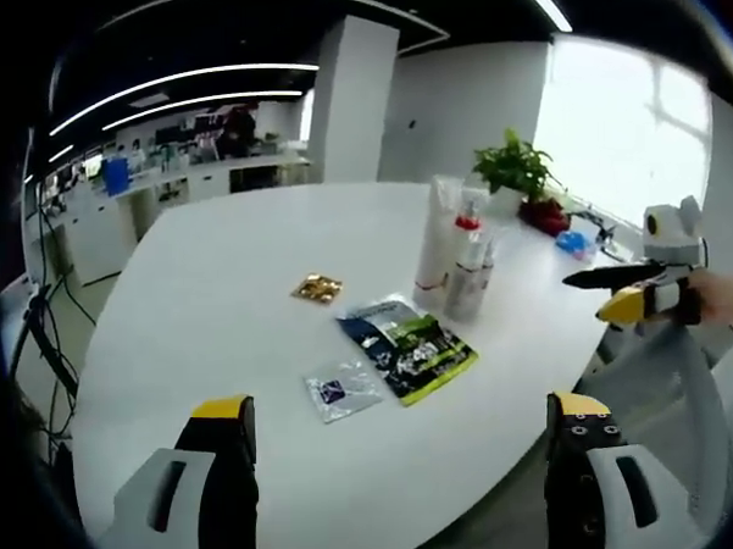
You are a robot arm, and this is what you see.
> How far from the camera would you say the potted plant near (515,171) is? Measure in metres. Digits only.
0.810
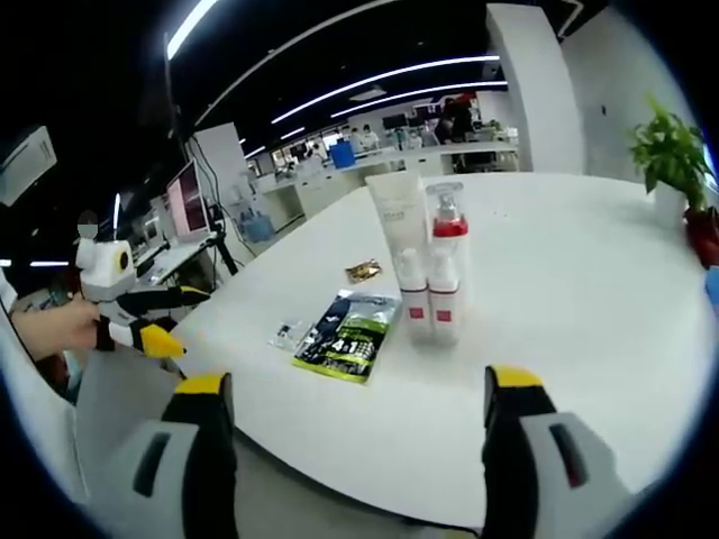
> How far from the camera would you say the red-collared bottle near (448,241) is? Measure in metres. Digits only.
0.219
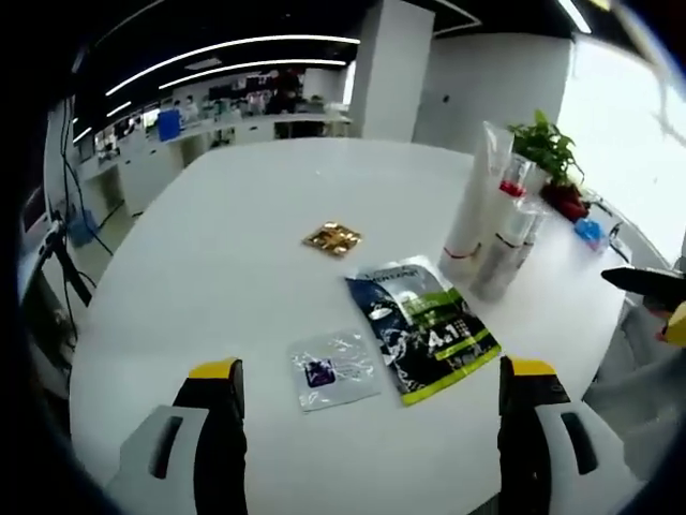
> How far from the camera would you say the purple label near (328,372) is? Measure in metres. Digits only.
0.166
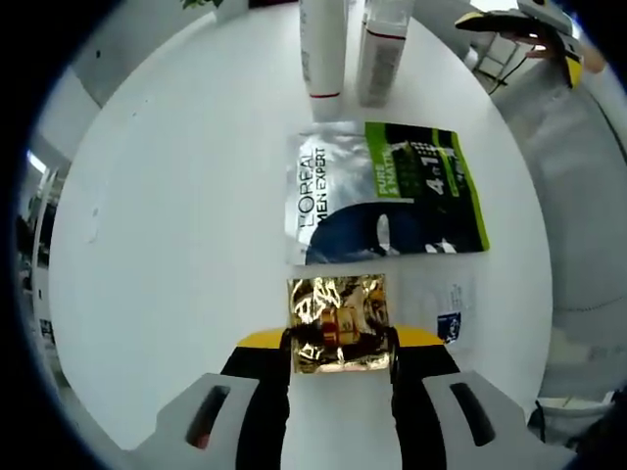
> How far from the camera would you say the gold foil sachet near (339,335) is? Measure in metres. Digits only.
0.120
